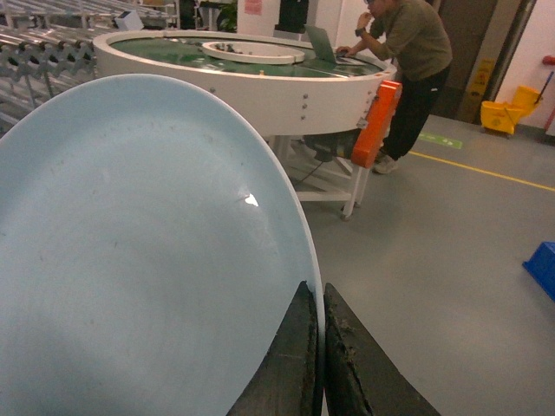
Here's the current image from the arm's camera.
Along the camera's viewing axis, the blue tray @ 147,261 is 0.132 m out.
Given the surface at 163,181 and the surface at 235,311, the farther one from the lens is the surface at 163,181.
Taking depth into account, the blue tray @ 147,261 and the surface at 163,181 are 0.032 m apart.
Measured from the camera, the surface at 322,361 is 0.088 m away.
The surface at 126,392 has a depth from the camera of 0.122 m.
